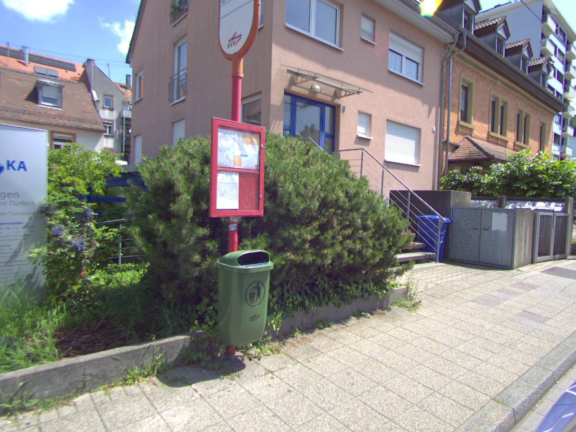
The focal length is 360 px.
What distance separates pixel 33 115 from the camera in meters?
20.0

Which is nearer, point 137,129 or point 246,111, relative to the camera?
point 246,111

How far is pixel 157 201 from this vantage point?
3262mm

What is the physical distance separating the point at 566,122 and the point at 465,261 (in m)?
57.1

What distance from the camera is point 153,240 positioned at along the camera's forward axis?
3163 mm

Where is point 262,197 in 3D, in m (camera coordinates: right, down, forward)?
(-0.23, -0.15, 3.13)

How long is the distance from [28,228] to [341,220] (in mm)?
5644

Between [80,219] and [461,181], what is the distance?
12.7 meters

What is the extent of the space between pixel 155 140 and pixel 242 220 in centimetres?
1262

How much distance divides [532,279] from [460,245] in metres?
2.03

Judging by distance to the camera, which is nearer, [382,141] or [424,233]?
[424,233]

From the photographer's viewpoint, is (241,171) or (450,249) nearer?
(241,171)

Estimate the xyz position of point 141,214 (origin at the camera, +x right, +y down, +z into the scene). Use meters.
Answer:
(-1.37, -0.02, 3.38)

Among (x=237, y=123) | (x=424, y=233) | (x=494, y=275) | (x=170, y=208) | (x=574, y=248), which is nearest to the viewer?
(x=237, y=123)

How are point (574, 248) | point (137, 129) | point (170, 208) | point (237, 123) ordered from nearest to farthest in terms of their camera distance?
point (237, 123) < point (170, 208) < point (574, 248) < point (137, 129)

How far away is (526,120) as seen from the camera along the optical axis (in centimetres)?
2012

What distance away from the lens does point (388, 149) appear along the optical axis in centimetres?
1189

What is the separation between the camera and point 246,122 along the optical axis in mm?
2959

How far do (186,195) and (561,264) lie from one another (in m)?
9.33

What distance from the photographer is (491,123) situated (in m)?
17.8

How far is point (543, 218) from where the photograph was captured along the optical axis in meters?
10.5

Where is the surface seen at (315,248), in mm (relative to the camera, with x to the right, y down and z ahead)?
(280, 316, 3730)

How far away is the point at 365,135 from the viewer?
35.7 ft
